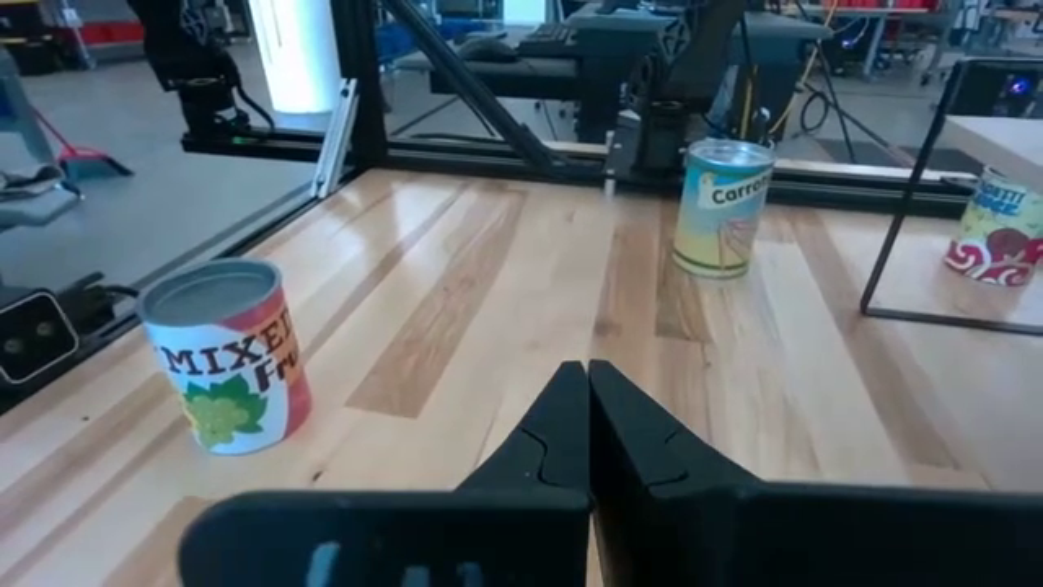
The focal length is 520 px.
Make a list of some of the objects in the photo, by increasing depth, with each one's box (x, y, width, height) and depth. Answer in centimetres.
carrot can: [137, 259, 174, 196], 24.0 cm
black camera: [0, 285, 80, 101], 31.0 cm
mixed fruit can: [673, 139, 103, 140], 40.2 cm
mixed fruit can: [944, 168, 99, 119], 43.0 cm
red dustpan: [34, 109, 100, 74], 282.3 cm

